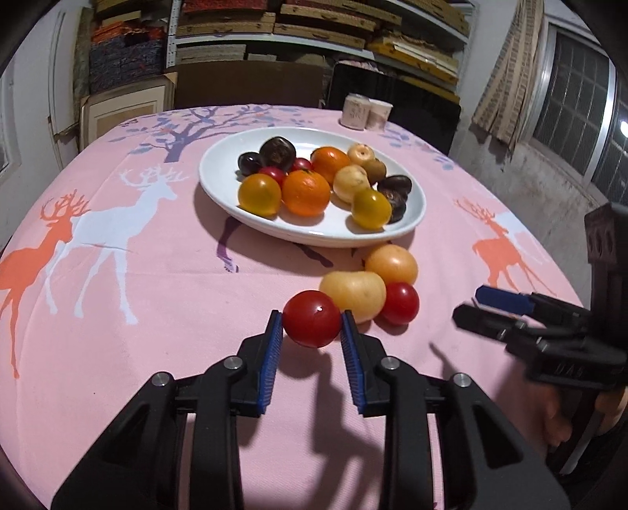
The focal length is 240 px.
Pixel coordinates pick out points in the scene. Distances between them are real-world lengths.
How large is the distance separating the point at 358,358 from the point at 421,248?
190mm

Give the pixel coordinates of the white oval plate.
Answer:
[219,188]

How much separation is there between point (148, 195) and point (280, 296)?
0.195 m

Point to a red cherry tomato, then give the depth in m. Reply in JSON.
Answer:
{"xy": [312, 318], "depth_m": 0.111}

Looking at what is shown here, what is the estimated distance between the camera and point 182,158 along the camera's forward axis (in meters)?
0.292

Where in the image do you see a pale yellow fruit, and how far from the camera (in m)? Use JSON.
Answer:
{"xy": [353, 294], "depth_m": 0.140}

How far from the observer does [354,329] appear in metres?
0.103

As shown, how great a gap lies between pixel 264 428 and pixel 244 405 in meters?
0.061

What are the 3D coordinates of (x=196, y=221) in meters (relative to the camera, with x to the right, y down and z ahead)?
(-0.107, -0.034, 0.206)

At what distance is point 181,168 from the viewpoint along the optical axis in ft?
0.888

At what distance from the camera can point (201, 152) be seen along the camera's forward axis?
312 mm

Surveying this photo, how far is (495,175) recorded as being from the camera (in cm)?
119.9

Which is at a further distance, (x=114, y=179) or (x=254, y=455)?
(x=114, y=179)

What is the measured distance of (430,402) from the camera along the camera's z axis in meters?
0.063

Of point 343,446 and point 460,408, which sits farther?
point 343,446

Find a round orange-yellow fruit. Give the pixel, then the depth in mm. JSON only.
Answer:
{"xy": [391, 263], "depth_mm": 173}

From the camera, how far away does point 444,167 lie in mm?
458

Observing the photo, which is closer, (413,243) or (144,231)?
(144,231)

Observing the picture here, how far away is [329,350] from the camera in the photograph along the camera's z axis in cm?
14.4

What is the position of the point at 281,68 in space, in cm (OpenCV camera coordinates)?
(-15.9, -104.7, 101.7)

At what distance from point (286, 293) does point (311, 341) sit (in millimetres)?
63
